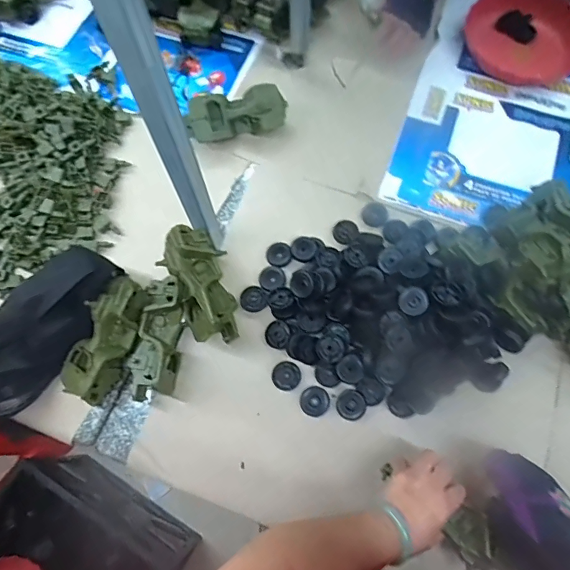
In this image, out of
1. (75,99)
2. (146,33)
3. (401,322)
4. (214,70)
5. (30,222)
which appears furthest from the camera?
(214,70)

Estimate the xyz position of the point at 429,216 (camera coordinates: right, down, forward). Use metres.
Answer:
(0.257, -0.122, 0.741)

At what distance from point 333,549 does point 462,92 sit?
2.795ft

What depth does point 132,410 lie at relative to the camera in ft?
2.100

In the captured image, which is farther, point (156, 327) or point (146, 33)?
point (156, 327)

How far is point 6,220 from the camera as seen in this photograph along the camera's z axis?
72.7 centimetres

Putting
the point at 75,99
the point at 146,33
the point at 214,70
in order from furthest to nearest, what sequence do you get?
1. the point at 214,70
2. the point at 75,99
3. the point at 146,33

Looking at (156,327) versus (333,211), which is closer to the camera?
(156,327)

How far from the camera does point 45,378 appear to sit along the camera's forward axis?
651 millimetres

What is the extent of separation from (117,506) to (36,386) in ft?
2.036

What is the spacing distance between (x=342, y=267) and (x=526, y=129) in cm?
50.5

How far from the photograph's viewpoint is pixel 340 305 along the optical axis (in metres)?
0.640

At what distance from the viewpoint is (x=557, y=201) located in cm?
67.0

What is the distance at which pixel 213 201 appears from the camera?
0.767 meters

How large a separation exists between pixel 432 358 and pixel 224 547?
985mm

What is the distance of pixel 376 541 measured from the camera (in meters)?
0.444

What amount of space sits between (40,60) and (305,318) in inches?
32.86

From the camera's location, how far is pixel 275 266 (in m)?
0.710

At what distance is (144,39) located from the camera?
1.189 ft

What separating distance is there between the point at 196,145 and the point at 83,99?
25.7 centimetres

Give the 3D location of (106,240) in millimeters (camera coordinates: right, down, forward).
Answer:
(-316, -79, 742)

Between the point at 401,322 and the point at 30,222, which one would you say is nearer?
the point at 401,322

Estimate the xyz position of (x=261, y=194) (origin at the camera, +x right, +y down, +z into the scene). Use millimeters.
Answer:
(-44, -168, 777)
